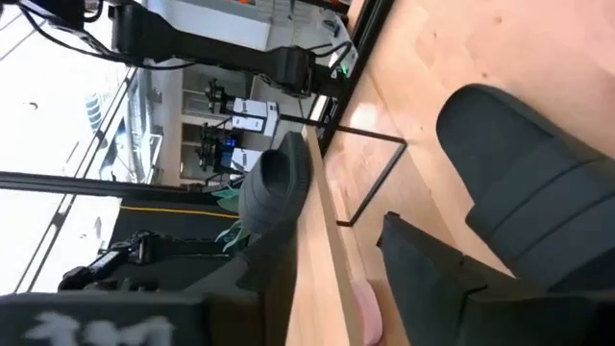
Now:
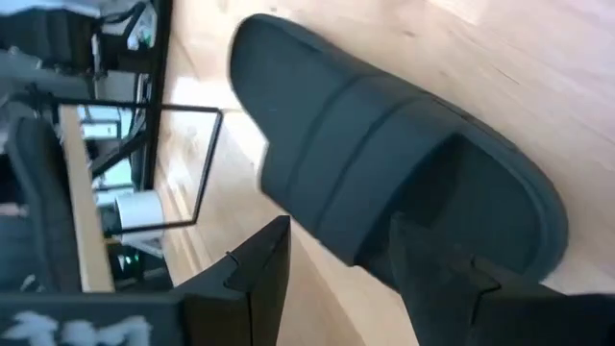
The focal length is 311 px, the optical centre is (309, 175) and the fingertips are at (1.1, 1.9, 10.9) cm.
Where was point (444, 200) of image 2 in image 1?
out of view
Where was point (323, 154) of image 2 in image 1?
[539, 210]
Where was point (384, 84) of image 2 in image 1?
[606, 170]
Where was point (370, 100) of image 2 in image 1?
[595, 183]
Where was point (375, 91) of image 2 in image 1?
[600, 177]
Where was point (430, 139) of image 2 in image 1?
out of view
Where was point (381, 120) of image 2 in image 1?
[601, 199]
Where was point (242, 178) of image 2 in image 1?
[416, 199]
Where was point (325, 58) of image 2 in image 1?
[555, 142]
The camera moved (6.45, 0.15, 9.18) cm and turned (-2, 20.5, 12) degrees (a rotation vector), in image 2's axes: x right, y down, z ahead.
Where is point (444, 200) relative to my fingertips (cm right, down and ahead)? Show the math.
Match in image 1: out of view, so can't triangulate
Depth ~ 12.9 cm
Right of the camera = (x - centre x) * depth / focal length = (444 - 309) * 12.9 / 311 = 5.6 cm
Down from the camera = (y - centre y) * depth / focal length = (200 - 175) * 12.9 / 311 = 1.0 cm
From the fingertips = (right, down, depth) - fingertips = (5.6, 1.0, 12.9) - (1.1, 1.9, 10.9) = (4.5, -0.9, 2.0) cm
Between the fingers? no
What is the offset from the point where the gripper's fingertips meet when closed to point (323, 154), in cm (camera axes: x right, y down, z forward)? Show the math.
Match in image 1: (539, 210)
Lens distortion: small
Without the rotation = (539, 210) rotated by (2, -20.5, -12) degrees = (399, 164)
Shift in x = 399 - 323 = 76 px
Pixels from centre = 399 - 309 = 90 px
Depth = (focal length * move right - pixels from centre * move ahead) / shift = (311 * 6.45 - 90 * 9.18) / 76 = (2005.95 - 826.2) / 76 = 1179.75 / 76 = 15.5 cm
Right of the camera = (x - centre x) * depth / focal length = (323 - 309) * 15.5 / 311 = 0.7 cm
Down from the camera = (y - centre y) * depth / focal length = (154 - 175) * 15.5 / 311 = -1.0 cm
From the fingertips = (right, down, depth) - fingertips = (0.7, -1.0, 15.5) - (1.1, 1.9, 10.9) = (-0.4, -2.9, 4.6) cm
Between the fingers? no
